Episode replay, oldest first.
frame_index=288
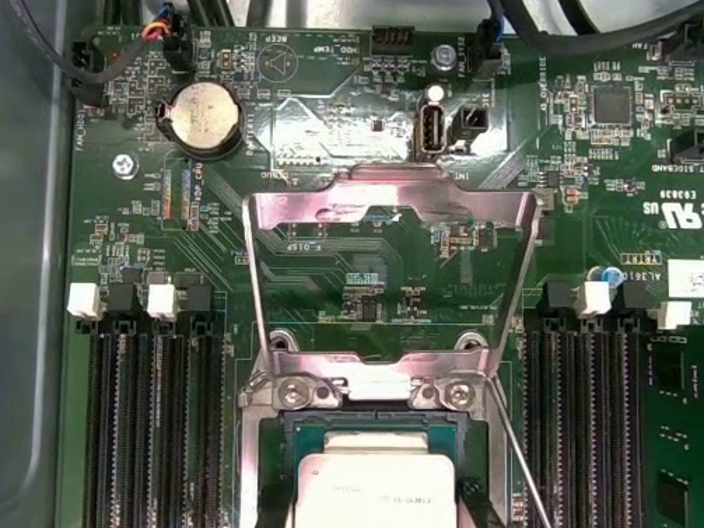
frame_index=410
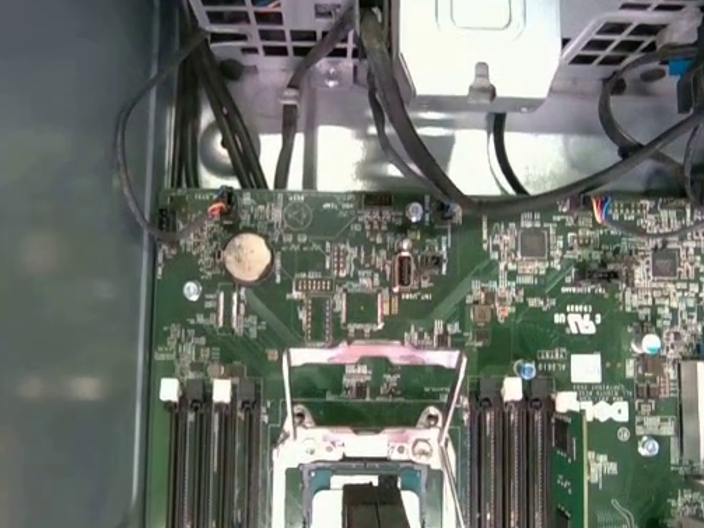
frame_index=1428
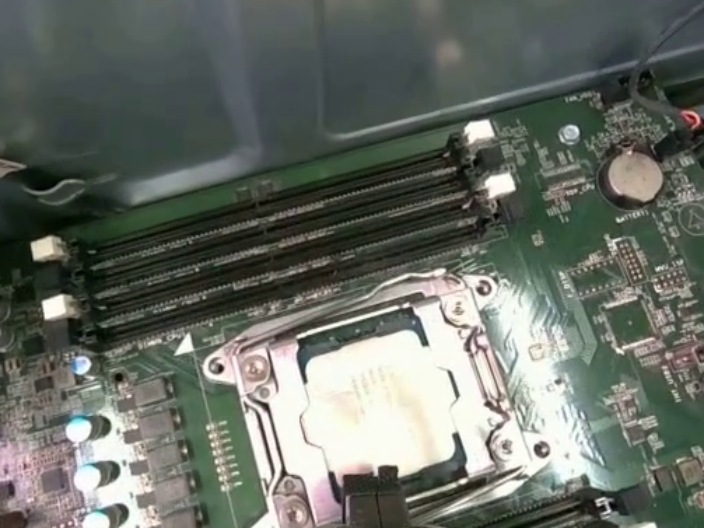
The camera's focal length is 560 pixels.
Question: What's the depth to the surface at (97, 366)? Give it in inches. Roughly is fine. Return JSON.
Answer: {"value_in": 7}

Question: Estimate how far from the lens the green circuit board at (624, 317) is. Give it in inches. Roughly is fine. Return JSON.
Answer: {"value_in": 8}

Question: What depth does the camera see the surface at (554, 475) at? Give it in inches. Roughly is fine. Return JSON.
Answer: {"value_in": 7}

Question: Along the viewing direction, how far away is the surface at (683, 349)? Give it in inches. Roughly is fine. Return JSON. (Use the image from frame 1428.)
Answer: {"value_in": 8}

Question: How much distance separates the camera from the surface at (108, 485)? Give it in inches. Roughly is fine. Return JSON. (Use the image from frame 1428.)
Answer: {"value_in": 7}

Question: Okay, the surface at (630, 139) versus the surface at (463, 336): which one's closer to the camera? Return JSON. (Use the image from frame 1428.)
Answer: {"value": "surface at (463, 336)"}

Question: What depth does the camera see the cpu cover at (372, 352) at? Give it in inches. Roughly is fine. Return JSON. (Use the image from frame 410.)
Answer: {"value_in": 9}

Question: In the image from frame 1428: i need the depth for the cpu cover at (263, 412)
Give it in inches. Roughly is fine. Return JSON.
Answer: {"value_in": 7}

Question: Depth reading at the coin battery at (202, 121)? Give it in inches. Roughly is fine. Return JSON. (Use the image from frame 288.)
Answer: {"value_in": 6}

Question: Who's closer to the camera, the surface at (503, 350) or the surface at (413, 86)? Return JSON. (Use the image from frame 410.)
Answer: {"value": "surface at (413, 86)"}

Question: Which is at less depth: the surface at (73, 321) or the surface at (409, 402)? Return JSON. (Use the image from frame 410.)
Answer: {"value": "surface at (73, 321)"}

